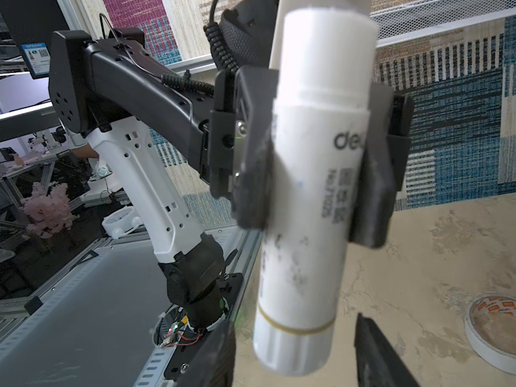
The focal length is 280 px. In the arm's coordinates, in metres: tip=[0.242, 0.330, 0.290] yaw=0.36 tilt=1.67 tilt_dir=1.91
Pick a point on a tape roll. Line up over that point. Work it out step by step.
Tape roll: pixel (487, 304)
Spot straight below the gripper: (293, 338)
Offset right in the picture ≈ 0.217 m
Offset up in the picture ≈ 0.225 m
Picture right, in the arm's axes = (cos(yaw), sin(yaw)) = (cos(0.36), sin(0.36)) = (0.936, 0.352)
Picture up, in the arm's axes = (-sin(yaw), cos(yaw)) = (-0.352, 0.936)
Move = offset right × picture right + offset up × picture up = 0.217 × (0.936, 0.352) + 0.225 × (-0.352, 0.936) = (0.124, 0.287) m
New position = tip + move = (0.242, 0.330) + (0.124, 0.287) = (0.366, 0.617) m
Length of the move = √(0.124² + 0.287²) = 0.313 m
Lined up already (within 0.02 m)? 0.313 ≥ 0.02, so no
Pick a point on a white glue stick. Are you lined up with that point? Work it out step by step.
White glue stick: pixel (321, 114)
Spot straight below the gripper: (293, 338)
Offset right in the picture ≈ 0.020 m
Offset up in the picture ≈ -0.006 m, ignoring height (the point only appears above the landing spot because of the viewpoint)
Picture right, in the arm's axes = (cos(yaw), sin(yaw)) = (cos(0.36), sin(0.36)) = (0.936, 0.352)
Picture up, in the arm's axes = (-sin(yaw), cos(yaw)) = (-0.352, 0.936)
Move = offset right × picture right + offset up × picture up = 0.020 × (0.936, 0.352) + (-0.006) × (-0.352, 0.936) = (0.021, 0.001) m
New position = tip + move = (0.242, 0.330) + (0.021, 0.001) = (0.263, 0.331) m
Length of the move = √(0.021² + 0.001²) = 0.021 m
Lined up (within 0.02 m)? 0.021 ≥ 0.02, so no
